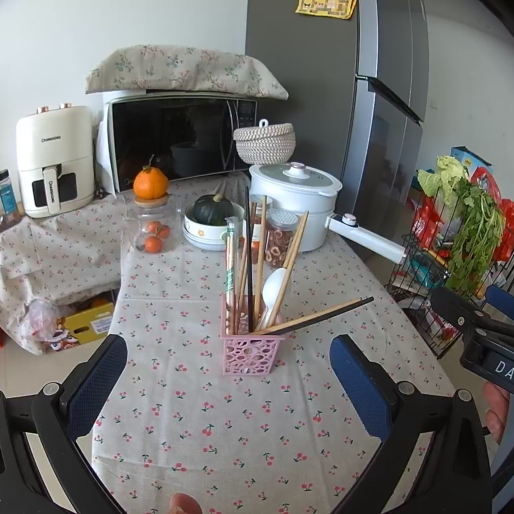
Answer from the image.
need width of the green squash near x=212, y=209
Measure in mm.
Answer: 102mm, roughly.
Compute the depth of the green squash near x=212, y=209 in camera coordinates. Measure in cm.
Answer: Depth: 55.7cm.
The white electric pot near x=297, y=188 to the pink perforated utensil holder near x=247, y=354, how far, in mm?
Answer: roughly 353mm
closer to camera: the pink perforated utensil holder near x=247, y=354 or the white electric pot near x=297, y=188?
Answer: The pink perforated utensil holder is in front.
